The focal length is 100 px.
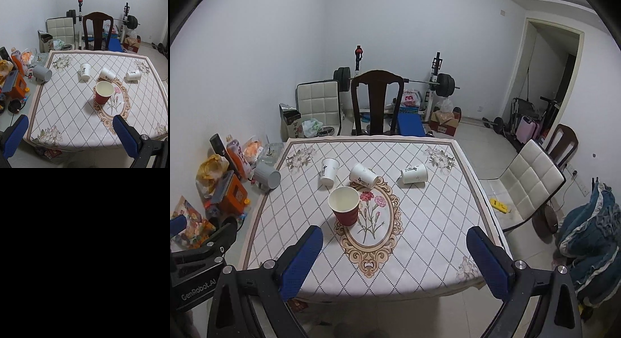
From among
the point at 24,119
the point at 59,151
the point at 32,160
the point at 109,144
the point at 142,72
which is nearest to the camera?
the point at 24,119

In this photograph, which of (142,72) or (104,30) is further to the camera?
(104,30)

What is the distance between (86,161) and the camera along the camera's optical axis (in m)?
0.85

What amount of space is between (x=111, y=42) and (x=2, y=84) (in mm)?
1908

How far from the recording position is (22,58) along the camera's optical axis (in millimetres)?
673

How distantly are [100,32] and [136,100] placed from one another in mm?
1059

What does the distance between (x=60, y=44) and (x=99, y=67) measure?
0.86m

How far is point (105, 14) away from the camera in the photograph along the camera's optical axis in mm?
1094

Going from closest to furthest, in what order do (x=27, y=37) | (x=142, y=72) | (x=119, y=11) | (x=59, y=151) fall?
(x=59, y=151) → (x=142, y=72) → (x=27, y=37) → (x=119, y=11)

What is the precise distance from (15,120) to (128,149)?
22.34 inches

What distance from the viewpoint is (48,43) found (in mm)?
1111

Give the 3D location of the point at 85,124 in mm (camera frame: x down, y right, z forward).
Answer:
(188, 11, 457)

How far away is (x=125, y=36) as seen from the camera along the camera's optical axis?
212.3cm

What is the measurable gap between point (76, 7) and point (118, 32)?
1114 millimetres

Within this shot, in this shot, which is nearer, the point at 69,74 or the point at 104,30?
the point at 69,74

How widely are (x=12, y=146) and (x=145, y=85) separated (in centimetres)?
74.1

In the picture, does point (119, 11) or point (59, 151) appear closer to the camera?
point (59, 151)

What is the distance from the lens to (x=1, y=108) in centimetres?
44.0

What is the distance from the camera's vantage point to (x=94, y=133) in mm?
429

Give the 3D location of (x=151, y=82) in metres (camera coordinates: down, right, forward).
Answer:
(-0.010, 0.503, 0.633)

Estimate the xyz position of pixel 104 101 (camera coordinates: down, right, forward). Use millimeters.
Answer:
(86, 102, 488)

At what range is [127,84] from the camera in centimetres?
61.7

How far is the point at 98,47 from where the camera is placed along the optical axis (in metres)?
1.39
